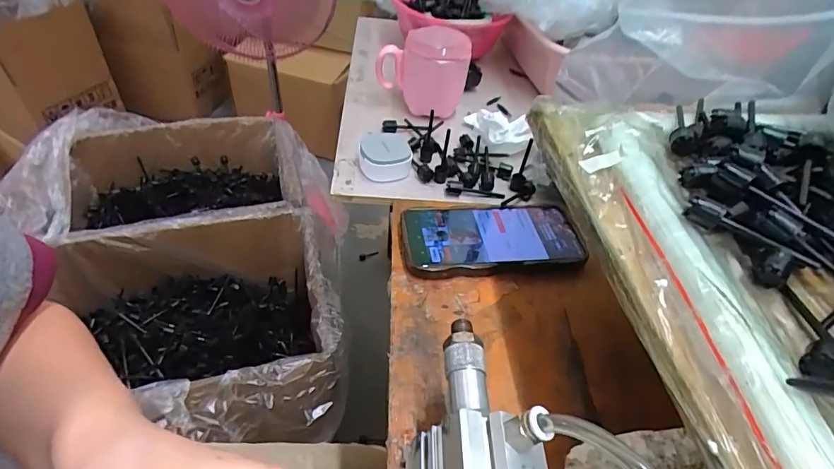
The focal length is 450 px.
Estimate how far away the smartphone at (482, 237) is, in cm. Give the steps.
Edges: (401, 243), (581, 240)
Real size across the line of sight ≈ 16.8 cm
Size in the image = √((581 - 401)² + (243 - 240)²) = 180 px
Depth = focal length · real size / size in the image = 450 · 16.8 / 180 = 42.0 cm
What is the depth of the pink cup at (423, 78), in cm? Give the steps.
Edges: (375, 71), (468, 71)
Real size across the line of sight ≈ 11.5 cm
Size in the image = 468 - 375 = 93 px
Depth = focal length · real size / size in the image = 450 · 11.5 / 93 = 55.6 cm
